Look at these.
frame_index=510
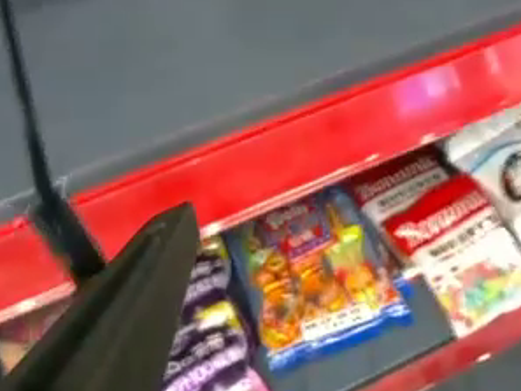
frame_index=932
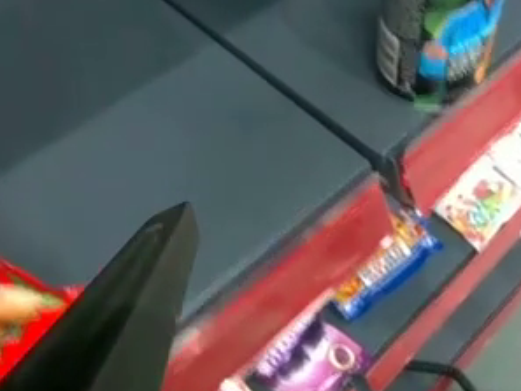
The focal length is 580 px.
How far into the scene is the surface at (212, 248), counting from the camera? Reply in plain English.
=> Maybe 29.8 cm.
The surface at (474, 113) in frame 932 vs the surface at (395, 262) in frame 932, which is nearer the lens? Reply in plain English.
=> The surface at (474, 113) in frame 932 is nearer.
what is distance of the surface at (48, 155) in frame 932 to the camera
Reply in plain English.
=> Close to 34.7 cm.
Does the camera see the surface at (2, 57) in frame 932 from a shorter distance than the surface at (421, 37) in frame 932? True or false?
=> False.
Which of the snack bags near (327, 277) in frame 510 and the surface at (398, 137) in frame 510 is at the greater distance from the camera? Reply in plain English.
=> The snack bags near (327, 277) in frame 510 is more distant.
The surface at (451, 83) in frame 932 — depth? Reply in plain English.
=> I'd estimate 32.6 cm.
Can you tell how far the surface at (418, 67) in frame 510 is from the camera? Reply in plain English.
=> I'd estimate 27.6 cm.
